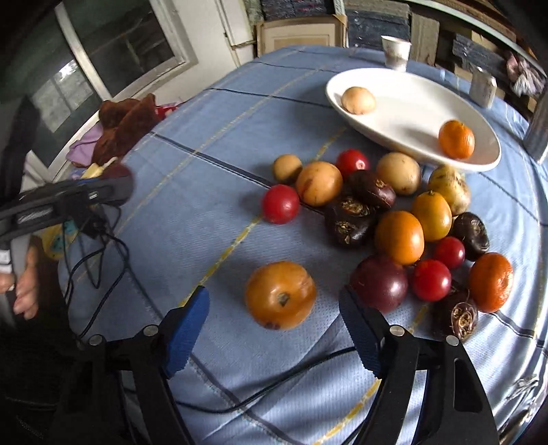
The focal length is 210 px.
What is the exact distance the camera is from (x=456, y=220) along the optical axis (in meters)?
0.13

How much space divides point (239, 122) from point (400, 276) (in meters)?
0.29

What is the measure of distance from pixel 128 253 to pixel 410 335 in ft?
0.87

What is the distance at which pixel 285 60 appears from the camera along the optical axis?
0.41 m

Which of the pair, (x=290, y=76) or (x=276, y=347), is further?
(x=290, y=76)

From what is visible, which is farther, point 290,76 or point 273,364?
point 290,76

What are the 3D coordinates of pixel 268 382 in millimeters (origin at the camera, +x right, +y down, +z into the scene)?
(-5, 103, 120)

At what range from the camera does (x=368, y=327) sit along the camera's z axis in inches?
2.89

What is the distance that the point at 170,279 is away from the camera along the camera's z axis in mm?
176

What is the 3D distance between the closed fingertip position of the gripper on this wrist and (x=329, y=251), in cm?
5.5

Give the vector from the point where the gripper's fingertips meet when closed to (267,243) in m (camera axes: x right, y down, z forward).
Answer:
(-0.008, -0.028, 0.045)

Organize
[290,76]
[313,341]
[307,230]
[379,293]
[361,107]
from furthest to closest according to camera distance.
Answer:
[290,76], [361,107], [307,230], [313,341], [379,293]

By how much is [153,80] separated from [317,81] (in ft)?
3.79

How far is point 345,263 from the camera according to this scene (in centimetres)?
15.2

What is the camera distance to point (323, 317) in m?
0.14

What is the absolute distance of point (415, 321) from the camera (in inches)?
4.63

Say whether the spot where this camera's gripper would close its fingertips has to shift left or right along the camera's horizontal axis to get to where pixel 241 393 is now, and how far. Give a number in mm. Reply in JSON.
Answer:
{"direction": "left", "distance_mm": 25}

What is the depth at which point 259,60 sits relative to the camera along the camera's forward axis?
0.43 m

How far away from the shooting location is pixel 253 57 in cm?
119.2

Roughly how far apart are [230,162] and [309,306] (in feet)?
0.62

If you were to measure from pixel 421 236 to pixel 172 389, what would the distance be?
22.3 cm

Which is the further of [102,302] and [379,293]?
[102,302]

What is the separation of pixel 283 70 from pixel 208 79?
3.436ft

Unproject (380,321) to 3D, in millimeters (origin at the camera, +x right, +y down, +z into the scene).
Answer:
(44, 37, 76)

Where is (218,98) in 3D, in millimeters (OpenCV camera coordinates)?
(-112, -265, 342)

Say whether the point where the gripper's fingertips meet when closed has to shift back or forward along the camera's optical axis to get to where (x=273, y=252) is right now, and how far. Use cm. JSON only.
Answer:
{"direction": "forward", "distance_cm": 4.0}

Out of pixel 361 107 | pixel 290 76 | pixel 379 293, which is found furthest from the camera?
pixel 290 76
